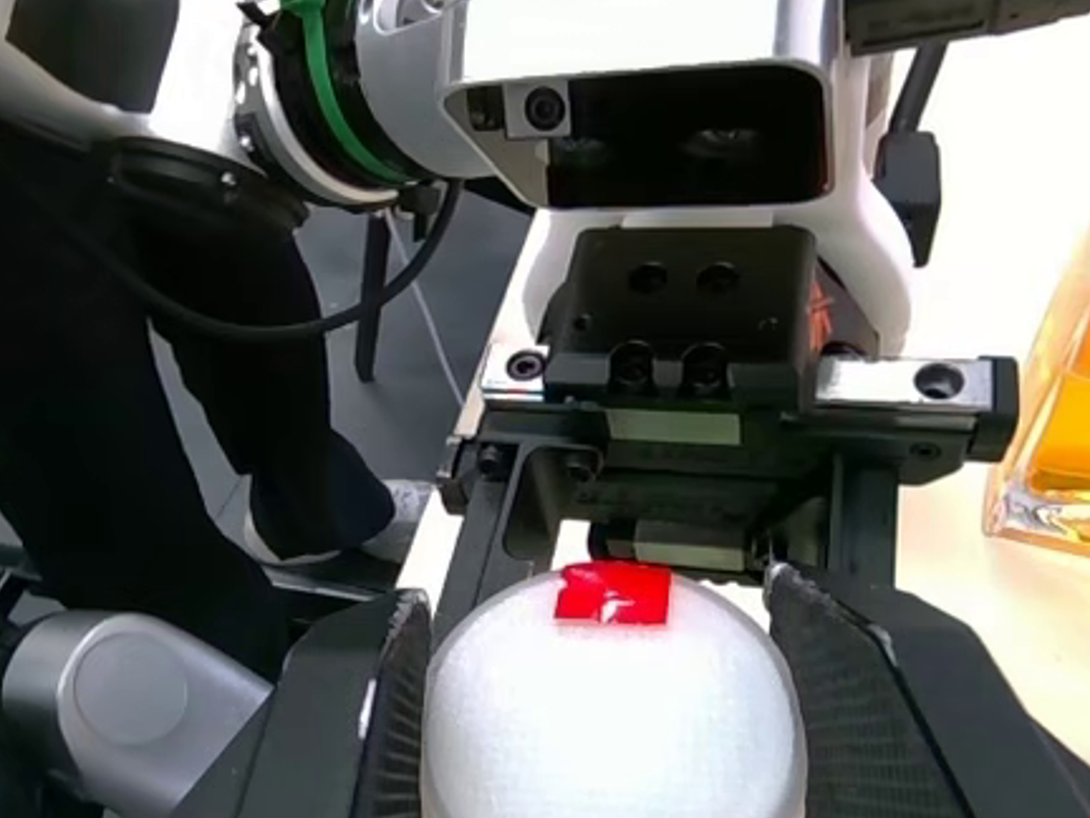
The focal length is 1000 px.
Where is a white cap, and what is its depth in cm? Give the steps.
Location: (611, 761)
Edge pixels: (425, 785), (803, 785)
Span in the image = 803 - 425 = 378 px
True span ~ 3.4 cm
Distance from the camera = focal length * true span / span in the image = 1000 * 3.4 / 378 = 9.0 cm
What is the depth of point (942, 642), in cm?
7.8
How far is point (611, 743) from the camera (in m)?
0.091
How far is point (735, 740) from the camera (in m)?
0.089
